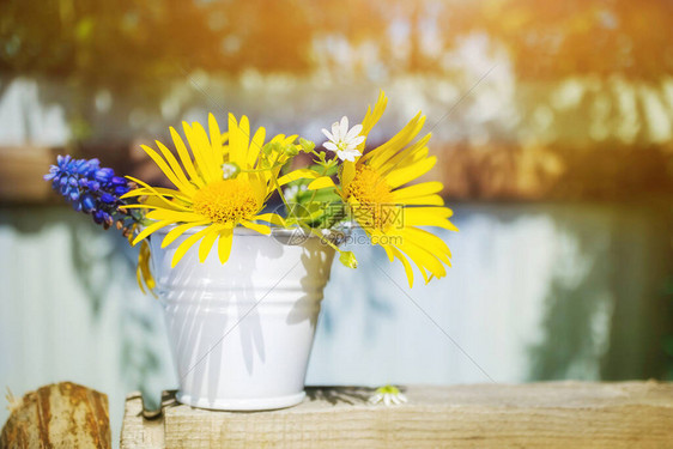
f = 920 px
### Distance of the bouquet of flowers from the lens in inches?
approx. 12.9 in

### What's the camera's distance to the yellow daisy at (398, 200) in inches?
approx. 13.0 in

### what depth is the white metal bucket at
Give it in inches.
approx. 12.9 in

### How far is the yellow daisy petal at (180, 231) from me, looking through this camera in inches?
approx. 12.3 in

